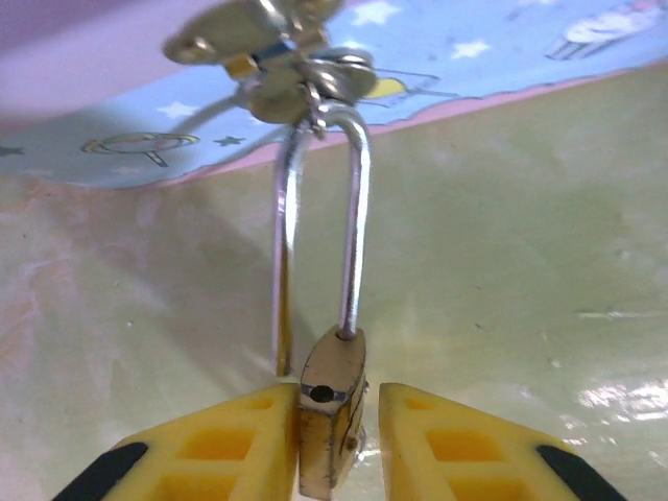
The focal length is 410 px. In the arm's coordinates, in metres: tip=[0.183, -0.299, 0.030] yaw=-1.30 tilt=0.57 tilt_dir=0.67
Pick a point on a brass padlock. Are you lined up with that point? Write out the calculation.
Brass padlock: pixel (332, 418)
Going straight down, the gripper lands at: (338, 378)
Error right in the image ≈ 0.004 m
Error up in the image ≈ -0.002 m
Image right, in the arm's axes = (cos(yaw), sin(yaw)) = (cos(-1.30), sin(-1.30)) = (0.267, -0.964)
Image up, in the arm's axes = (-sin(yaw), cos(yaw)) = (0.964, 0.267)
Move = error right · image right + error up · image up = 0.004 · (0.267, -0.964) + (-0.002) · (0.964, 0.267) = (-0.001, -0.004) m
Goal = tip + move = (0.183, -0.299) + (-0.001, -0.004) = (0.182, -0.303) m
Length of the move = √((-0.001)² + (-0.004)²) = 0.004 m
Lined up (within 0.02 m)? 0.004 < 0.02, so yes
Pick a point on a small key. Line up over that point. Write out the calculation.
Small key: pixel (282, 57)
Going straight down, the gripper lands at: (338, 378)
Error right in the image ≈ 0.001 m
Error up in the image ≈ 0.057 m
Image right, in the arm's axes = (cos(yaw), sin(yaw)) = (cos(-1.30), sin(-1.30)) = (0.267, -0.964)
Image up, in the arm's axes = (-sin(yaw), cos(yaw)) = (0.964, 0.267)
Move = error right · image right + error up · image up = 0.001 · (0.267, -0.964) + 0.057 · (0.964, 0.267) = (0.055, 0.014) m
Goal = tip + move = (0.183, -0.299) + (0.055, 0.014) = (0.238, -0.285) m
Length of the move = √(0.055² + 0.014²) = 0.057 m
Already lined up (within 0.02 m)? 0.057 ≥ 0.02, so no
